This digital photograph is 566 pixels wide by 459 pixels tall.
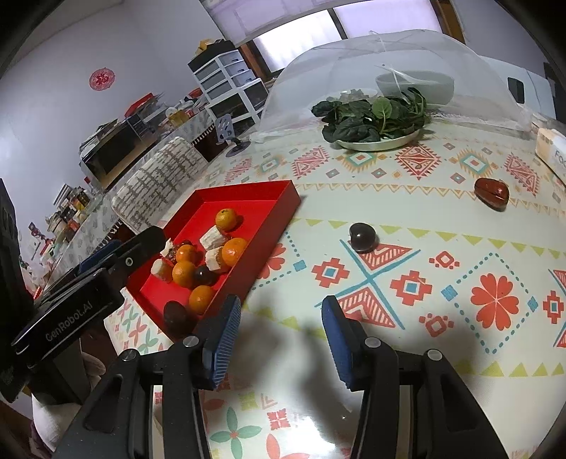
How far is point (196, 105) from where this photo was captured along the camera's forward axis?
1.395m

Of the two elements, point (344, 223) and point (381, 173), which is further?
point (381, 173)

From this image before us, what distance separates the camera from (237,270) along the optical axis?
213mm

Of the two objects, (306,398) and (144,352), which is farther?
(144,352)

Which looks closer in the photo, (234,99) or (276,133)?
(276,133)

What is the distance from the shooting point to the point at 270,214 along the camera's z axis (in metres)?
0.243

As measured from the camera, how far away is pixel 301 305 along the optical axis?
19.4cm

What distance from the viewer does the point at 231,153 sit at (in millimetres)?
583

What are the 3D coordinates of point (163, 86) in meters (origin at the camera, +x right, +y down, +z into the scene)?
(-1.057, -1.433, 1.377)

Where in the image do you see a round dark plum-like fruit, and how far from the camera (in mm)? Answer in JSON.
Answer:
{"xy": [362, 237], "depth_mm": 189}

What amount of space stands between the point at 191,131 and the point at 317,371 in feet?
5.465

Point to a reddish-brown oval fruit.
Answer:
[492, 192]

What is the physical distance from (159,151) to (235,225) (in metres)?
0.634

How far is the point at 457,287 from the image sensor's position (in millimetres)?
134

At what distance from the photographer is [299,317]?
0.187 meters

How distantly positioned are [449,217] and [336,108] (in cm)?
27.4

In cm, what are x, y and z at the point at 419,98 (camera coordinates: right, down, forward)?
(24.3, -25.3, 25.4)

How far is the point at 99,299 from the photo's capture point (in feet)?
0.235

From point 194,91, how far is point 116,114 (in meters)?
0.725
